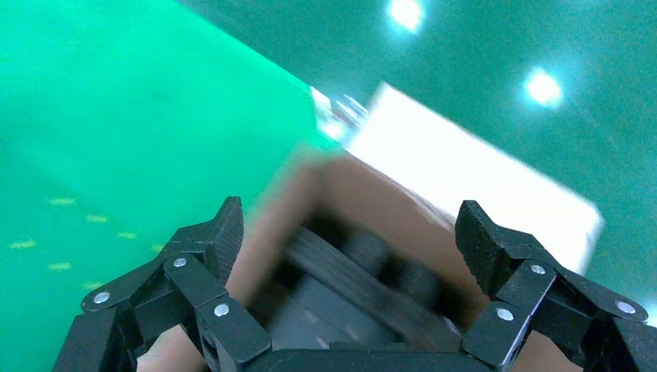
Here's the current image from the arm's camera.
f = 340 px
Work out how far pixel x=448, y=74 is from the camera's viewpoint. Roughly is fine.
519 millimetres
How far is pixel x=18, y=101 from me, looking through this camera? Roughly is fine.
512 millimetres
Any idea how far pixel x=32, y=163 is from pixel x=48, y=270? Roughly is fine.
163 millimetres
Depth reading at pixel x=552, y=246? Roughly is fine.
466 millimetres
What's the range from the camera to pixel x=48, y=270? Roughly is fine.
448 millimetres
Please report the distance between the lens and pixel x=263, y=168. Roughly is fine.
488 millimetres
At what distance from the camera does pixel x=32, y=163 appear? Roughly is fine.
490 millimetres
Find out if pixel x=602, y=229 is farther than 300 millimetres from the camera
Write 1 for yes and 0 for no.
1
